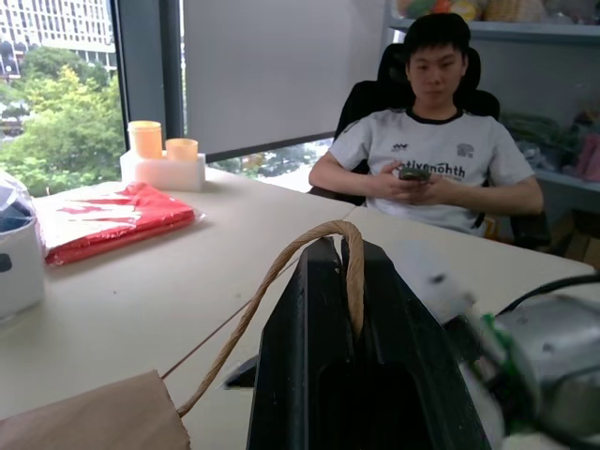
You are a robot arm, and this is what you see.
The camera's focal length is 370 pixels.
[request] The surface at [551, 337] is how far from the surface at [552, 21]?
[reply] 133.6 centimeters.
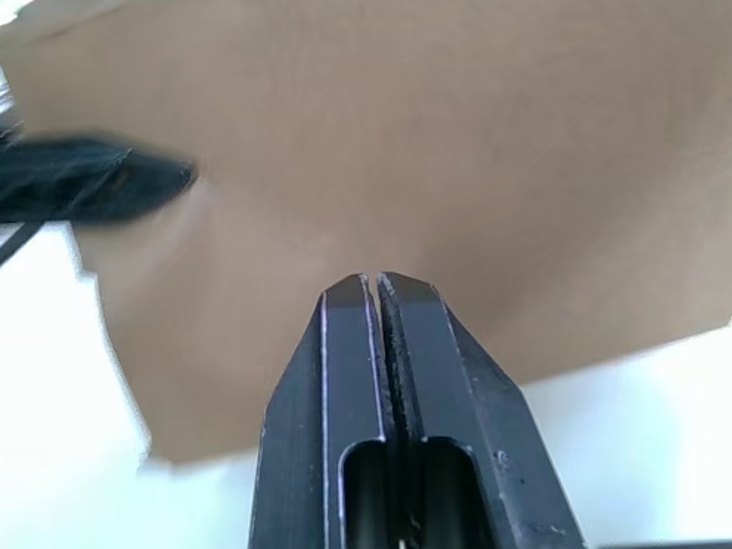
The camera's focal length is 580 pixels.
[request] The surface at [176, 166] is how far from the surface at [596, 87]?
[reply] 9.3 centimeters.
